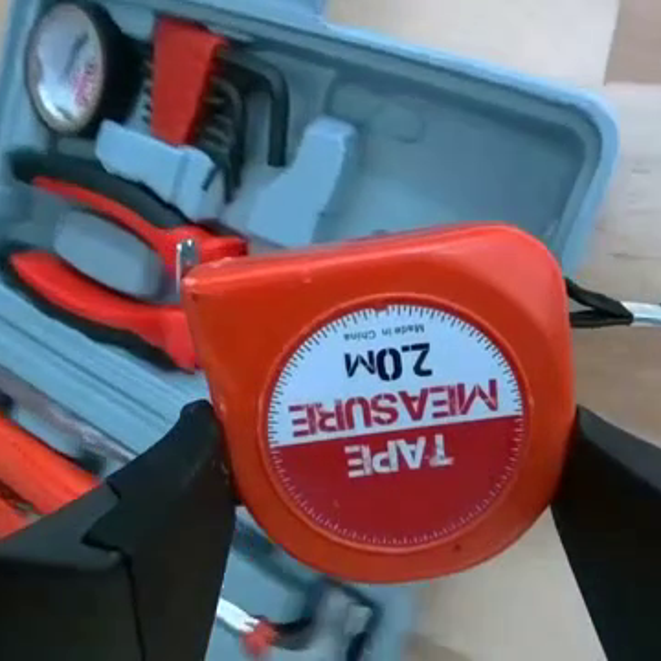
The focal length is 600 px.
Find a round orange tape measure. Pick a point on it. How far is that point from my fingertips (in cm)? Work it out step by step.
Where the fingertips would meet: pixel (401, 433), depth ≈ 10.9 cm
Round orange tape measure: pixel (384, 342), depth ≈ 9.1 cm
Forward = object depth - fingertip depth = 9.1 - 10.9 = -1.8 cm
Right of the fingertips ≈ -0.4 cm
Down from the fingertips ≈ -1.7 cm
Total distance = √(forward² + right² + down²) = √((-1.8)² + (-0.4)² + (-1.7)²) = 2.5 cm
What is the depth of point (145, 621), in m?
0.06
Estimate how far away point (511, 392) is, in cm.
9.3
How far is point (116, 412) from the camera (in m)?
0.20
